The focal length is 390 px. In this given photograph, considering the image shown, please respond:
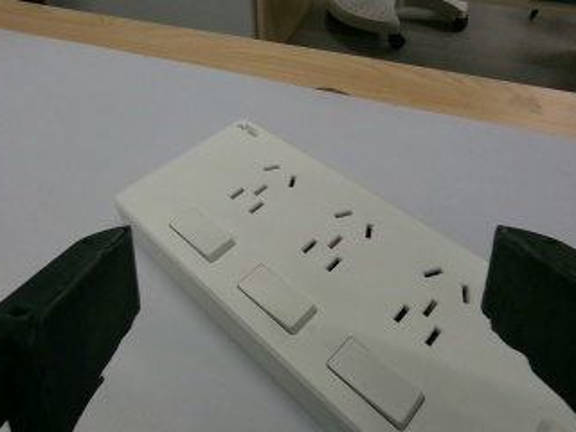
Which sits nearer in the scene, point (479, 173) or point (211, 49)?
point (479, 173)

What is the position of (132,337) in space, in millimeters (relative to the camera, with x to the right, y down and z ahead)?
(-65, 50, 160)

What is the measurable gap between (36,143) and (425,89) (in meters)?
0.289

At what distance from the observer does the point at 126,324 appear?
0.085 metres

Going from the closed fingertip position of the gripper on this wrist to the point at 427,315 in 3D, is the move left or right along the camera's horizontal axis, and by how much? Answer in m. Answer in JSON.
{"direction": "right", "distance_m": 0.045}

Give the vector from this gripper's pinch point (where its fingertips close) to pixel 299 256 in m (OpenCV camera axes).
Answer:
(0.000, 0.010, 0.045)

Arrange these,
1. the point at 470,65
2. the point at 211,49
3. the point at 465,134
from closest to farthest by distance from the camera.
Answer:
the point at 465,134
the point at 211,49
the point at 470,65

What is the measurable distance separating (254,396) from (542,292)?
10.6 cm

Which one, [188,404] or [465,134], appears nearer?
[188,404]

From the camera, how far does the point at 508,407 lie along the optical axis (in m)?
0.121

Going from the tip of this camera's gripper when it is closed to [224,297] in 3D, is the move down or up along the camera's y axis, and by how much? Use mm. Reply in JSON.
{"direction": "down", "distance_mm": 24}

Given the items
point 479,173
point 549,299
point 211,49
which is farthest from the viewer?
point 211,49

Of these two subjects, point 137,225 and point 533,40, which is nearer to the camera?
point 137,225

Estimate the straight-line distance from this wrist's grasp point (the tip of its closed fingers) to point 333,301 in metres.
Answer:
0.042

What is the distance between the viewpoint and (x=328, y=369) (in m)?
0.128

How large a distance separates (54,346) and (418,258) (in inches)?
5.17

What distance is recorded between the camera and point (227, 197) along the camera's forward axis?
0.587 feet

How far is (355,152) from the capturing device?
238mm

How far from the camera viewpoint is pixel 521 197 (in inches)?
8.42

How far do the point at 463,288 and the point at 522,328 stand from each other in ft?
0.220

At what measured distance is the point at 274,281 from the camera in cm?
14.9

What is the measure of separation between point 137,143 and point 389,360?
0.195 metres

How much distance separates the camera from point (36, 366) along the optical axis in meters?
0.058

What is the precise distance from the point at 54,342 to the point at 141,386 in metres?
0.099

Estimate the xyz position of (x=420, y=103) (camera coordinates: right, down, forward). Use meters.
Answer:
(0.103, -0.088, 0.308)

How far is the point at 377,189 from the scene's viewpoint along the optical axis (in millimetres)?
217

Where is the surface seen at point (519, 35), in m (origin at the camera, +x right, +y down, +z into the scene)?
(0.975, -0.765, 1.674)
